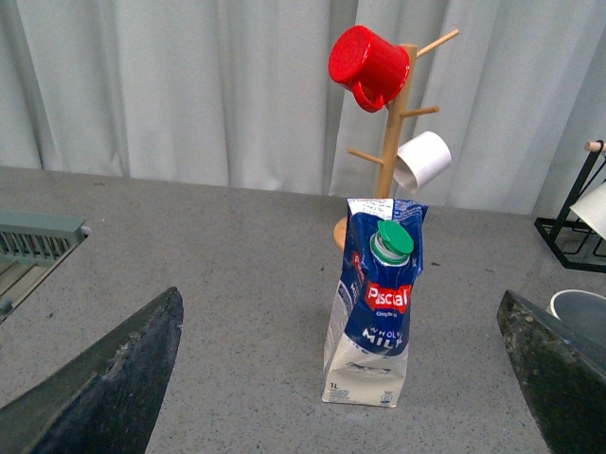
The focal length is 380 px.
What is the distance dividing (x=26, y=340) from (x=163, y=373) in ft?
1.429

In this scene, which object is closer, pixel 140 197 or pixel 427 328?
pixel 427 328

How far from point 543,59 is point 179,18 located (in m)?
0.562

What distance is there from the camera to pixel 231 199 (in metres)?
0.702

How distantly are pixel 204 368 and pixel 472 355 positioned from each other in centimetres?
30.1

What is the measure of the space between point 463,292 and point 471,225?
194mm

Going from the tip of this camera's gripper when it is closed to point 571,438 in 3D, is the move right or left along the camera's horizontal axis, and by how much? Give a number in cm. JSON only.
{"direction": "right", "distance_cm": 4.4}

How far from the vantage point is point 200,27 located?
59.2cm

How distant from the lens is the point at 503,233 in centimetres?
65.7

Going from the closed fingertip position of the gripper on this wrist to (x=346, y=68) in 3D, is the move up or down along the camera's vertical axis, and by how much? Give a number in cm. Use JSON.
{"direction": "up", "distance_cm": 20.3}

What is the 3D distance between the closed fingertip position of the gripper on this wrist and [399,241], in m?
0.184

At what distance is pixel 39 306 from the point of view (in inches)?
17.97

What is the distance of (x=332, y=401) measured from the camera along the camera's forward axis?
371 mm

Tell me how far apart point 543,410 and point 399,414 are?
0.318 m

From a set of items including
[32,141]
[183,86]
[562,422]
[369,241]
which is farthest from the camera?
[32,141]

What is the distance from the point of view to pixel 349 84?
1.399 ft

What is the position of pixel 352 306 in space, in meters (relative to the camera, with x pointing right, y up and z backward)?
(0.041, -0.060, -0.310)

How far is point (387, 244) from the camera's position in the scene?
270 millimetres

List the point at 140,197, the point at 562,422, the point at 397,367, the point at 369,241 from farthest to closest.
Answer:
1. the point at 140,197
2. the point at 397,367
3. the point at 369,241
4. the point at 562,422

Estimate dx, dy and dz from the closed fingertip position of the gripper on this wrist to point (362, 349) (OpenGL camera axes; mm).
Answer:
(37, -74, -200)

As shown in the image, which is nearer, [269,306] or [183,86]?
[269,306]

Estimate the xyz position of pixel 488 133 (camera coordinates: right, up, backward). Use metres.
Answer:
(0.318, 0.170, -0.643)

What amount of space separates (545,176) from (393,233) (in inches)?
21.73

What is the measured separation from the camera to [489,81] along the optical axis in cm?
59.9

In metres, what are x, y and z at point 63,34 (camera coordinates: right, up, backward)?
(-0.391, 0.326, -0.614)

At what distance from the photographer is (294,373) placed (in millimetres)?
399

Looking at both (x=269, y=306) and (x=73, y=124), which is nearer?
(x=269, y=306)
